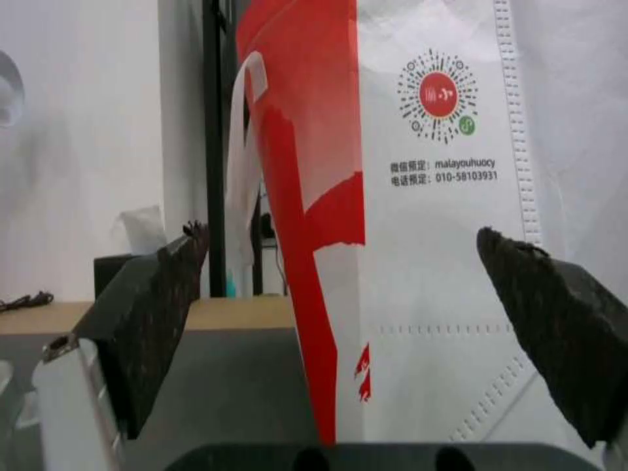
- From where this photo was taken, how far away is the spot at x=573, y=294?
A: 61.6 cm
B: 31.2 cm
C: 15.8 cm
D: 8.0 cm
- D
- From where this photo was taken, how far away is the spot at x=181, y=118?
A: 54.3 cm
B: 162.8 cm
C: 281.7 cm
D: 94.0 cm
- D
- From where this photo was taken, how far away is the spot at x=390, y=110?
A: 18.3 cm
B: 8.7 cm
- A
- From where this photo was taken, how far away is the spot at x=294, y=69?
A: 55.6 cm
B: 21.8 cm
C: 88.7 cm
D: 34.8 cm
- B
